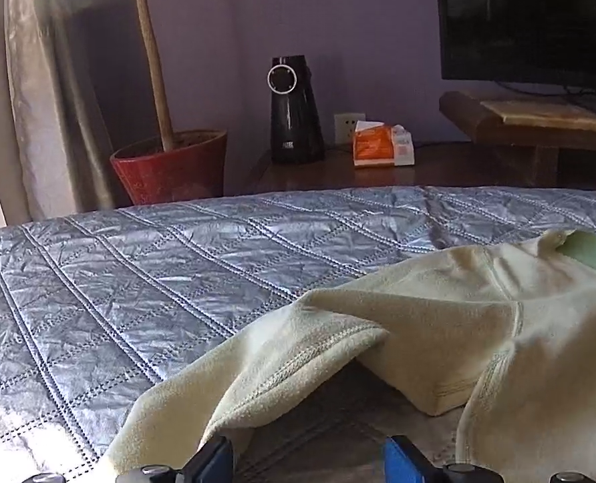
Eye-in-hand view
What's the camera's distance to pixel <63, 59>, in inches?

39.3

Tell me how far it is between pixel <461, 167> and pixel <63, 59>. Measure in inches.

35.9

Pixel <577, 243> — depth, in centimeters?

33.8

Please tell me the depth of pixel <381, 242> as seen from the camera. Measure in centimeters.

37.7

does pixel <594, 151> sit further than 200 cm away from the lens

no

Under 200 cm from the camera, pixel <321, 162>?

yes

